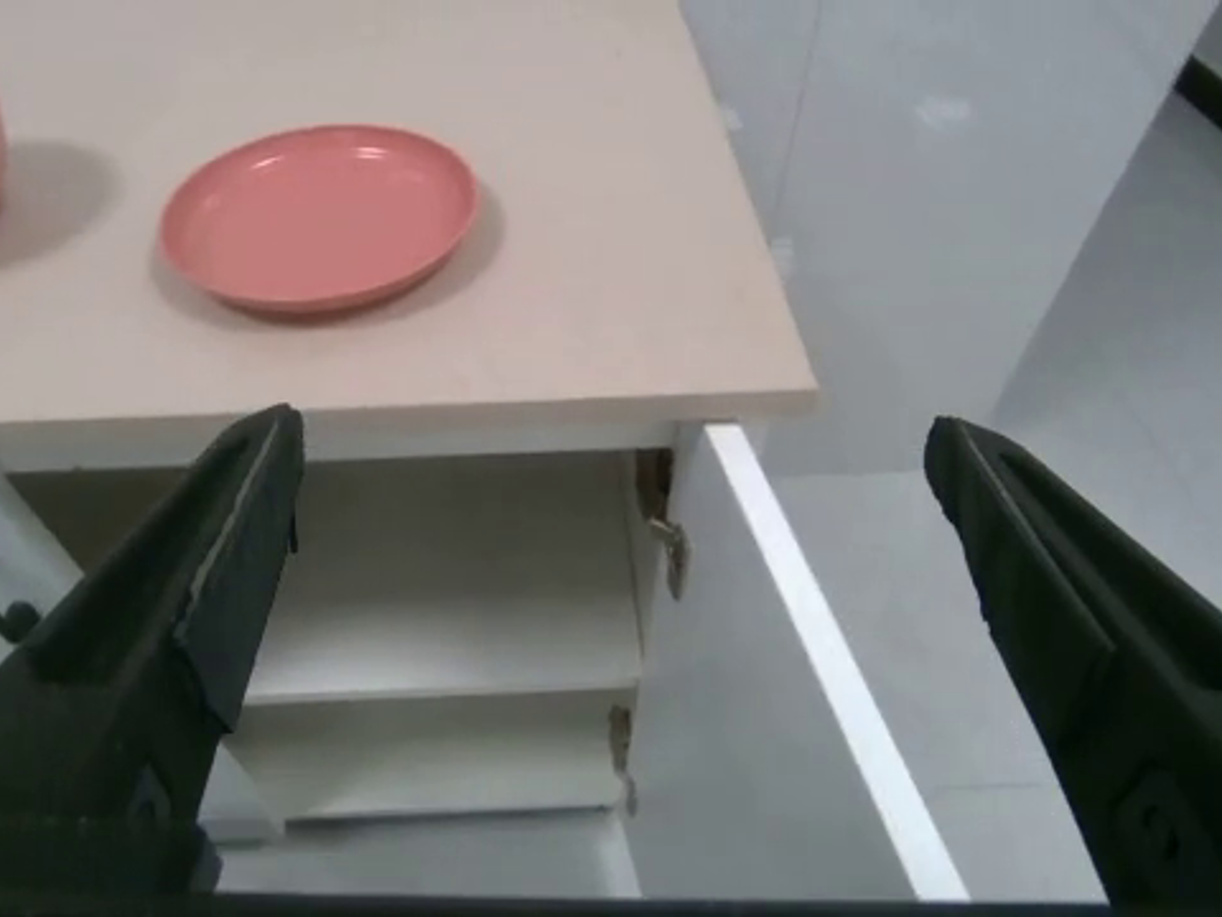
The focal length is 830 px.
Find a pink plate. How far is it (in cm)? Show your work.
Pixel: (322, 217)
Edge pixels: (161, 222), (472, 222)
Size in the image = 472 − 161 = 311 px
Actual size ≈ 16.4 cm
Depth = focal length × actual size / size in the image = 830 × 16.4 / 311 = 43.8 cm
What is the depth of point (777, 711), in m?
0.378
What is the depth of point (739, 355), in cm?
40.2
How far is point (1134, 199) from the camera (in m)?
1.736
